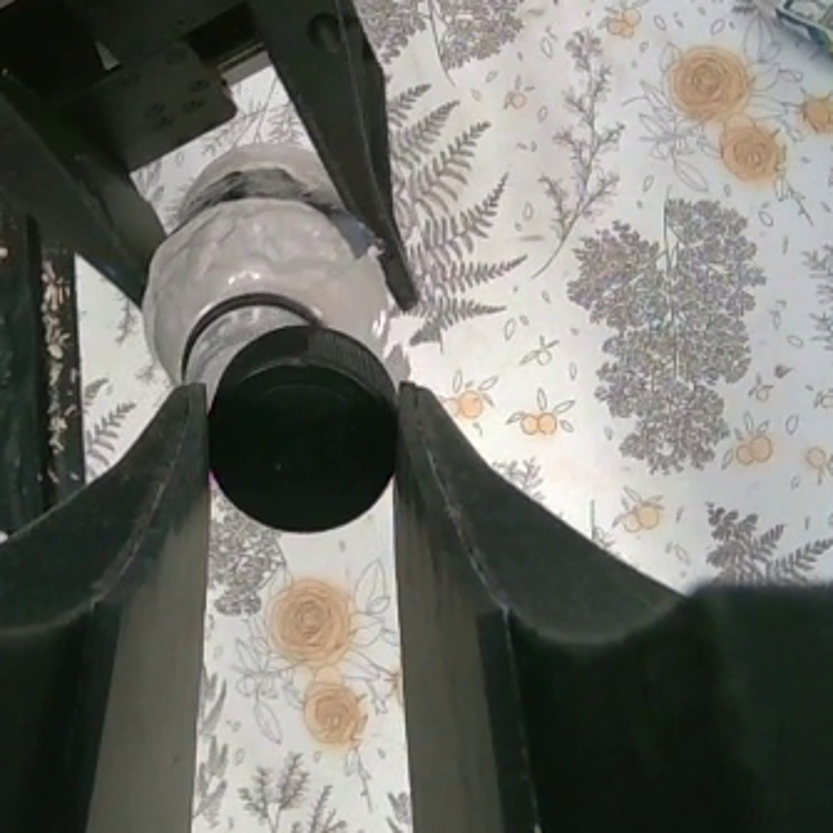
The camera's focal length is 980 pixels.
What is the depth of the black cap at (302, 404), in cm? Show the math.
Physical span ≈ 3.1 cm
Opposite edges: (302, 326), (302, 530)
Span in pixels = 530 − 326 = 204 px
Depth = focal length × physical span ÷ span in pixels = 980 × 3.1 ÷ 204 = 14.9 cm
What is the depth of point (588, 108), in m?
0.49
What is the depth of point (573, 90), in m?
0.49
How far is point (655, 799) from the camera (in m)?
0.04
